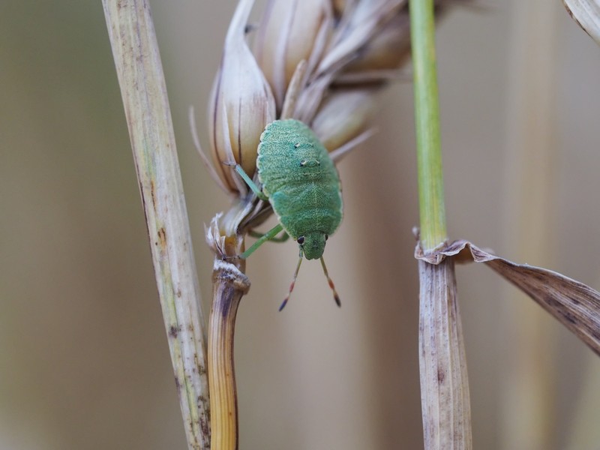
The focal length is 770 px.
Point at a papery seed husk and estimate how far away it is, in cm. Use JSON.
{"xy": [343, 116], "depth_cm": 5.6}
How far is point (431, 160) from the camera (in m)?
0.047
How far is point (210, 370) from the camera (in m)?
0.045
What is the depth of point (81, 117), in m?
0.074
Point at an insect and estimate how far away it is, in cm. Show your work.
Pixel: (297, 191)
Opposite edges: (283, 121), (337, 305)
Size in pixels = √((337 − 283)² + (305 − 121)²) = 192 px
True size ≈ 1.3 cm
Depth = focal length × true size / size in pixels = 770 × 1.3 / 192 = 5.2 cm
